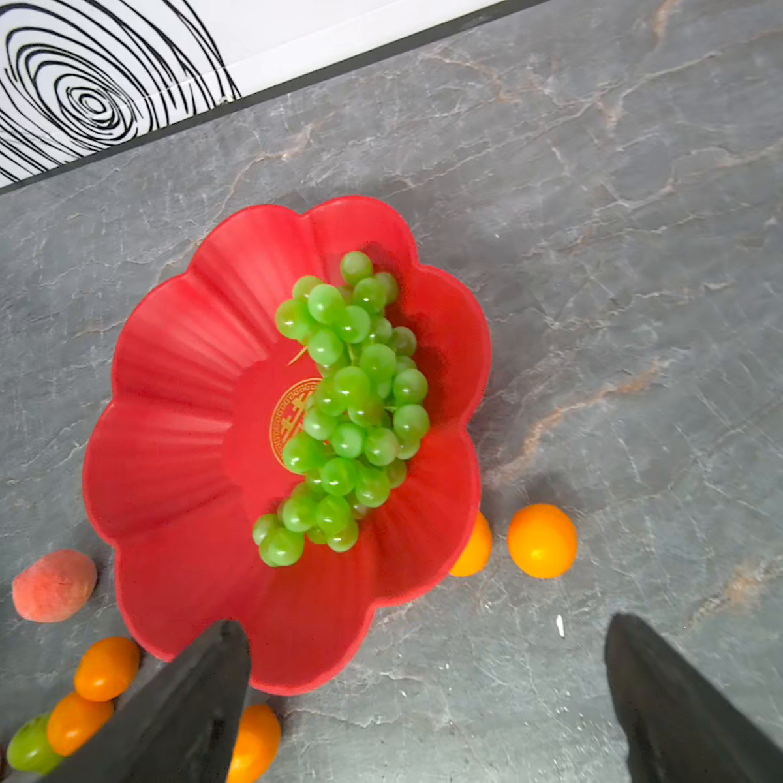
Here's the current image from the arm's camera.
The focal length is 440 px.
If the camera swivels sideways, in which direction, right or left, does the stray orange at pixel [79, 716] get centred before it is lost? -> left
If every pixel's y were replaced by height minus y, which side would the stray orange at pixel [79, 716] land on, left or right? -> left
